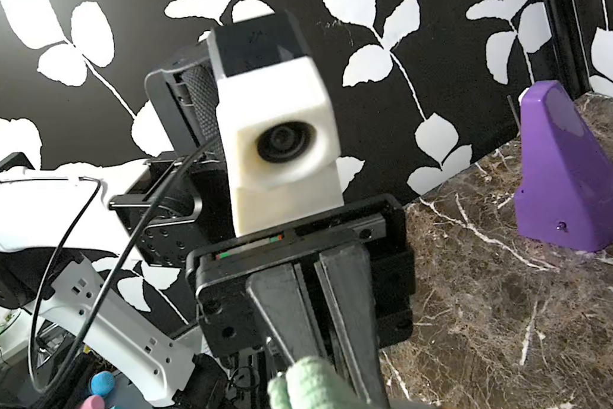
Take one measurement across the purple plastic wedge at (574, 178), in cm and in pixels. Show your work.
Actual size: about 16.4 cm
Opposite edges: (570, 249), (578, 111)
Size in the image = sqrt((578 - 570)^2 + (249 - 111)^2) = 138 px
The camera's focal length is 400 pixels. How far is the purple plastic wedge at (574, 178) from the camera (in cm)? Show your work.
Depth = focal length * actual size / size in the image = 400 * 16.4 / 138 = 47.5 cm
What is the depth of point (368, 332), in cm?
14.0
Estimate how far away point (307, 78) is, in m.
0.115
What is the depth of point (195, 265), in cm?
17.7
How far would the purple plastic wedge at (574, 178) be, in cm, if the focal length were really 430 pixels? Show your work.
Depth = focal length * actual size / size in the image = 430 * 16.4 / 138 = 51.1 cm
